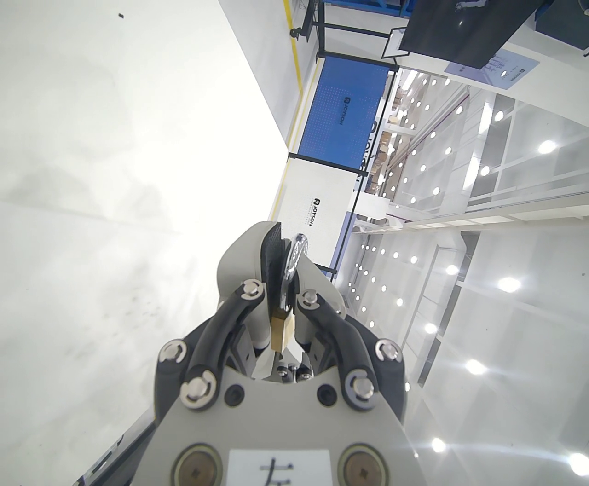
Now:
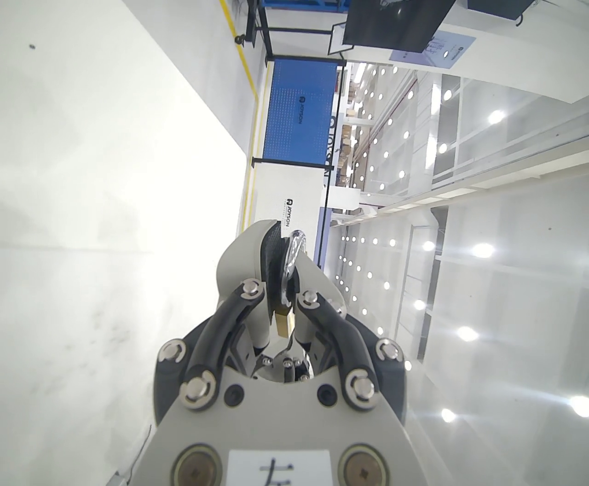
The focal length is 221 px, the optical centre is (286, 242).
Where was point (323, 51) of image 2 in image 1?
[377, 54]
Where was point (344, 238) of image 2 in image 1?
[364, 246]
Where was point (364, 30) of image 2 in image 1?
[422, 37]
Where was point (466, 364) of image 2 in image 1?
[468, 397]
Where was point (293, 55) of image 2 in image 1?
[345, 54]
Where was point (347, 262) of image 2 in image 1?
[362, 271]
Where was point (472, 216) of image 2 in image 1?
[504, 247]
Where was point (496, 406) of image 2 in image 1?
[490, 445]
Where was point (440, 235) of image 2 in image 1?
[465, 261]
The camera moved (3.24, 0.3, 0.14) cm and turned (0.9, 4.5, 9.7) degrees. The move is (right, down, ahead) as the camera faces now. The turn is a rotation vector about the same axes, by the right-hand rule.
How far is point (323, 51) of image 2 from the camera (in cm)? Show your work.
Match in image 1: (377, 54)
Lens distortion: too large to triangulate
Estimated depth ~ 279.1 cm
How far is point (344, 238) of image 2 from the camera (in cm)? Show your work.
Match in image 1: (364, 246)
Lens distortion: small
Corrected for the turn = (364, 246) rotated by (-0.9, -4.5, -9.7) degrees = (345, 238)
Parallax in x = 345 - 344 = 1 px, too small to triangulate
Estimated depth ~ 654.6 cm
